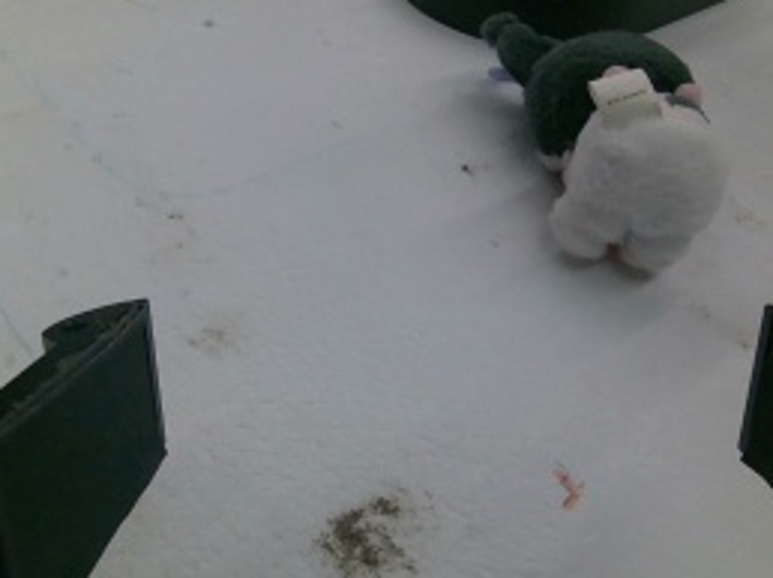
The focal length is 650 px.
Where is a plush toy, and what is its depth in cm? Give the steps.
Pixel: (612, 94)
Endpoints: (544, 154), (700, 100)
Apparent size = √((700 − 544)² + (154 − 100)²) = 165 px
Real size ≈ 5.6 cm
Depth = focal length × real size ÷ apparent size = 650 × 5.6 ÷ 165 = 22.1 cm
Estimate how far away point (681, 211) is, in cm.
20.3
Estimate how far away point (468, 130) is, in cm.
28.1
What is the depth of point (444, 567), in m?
0.151
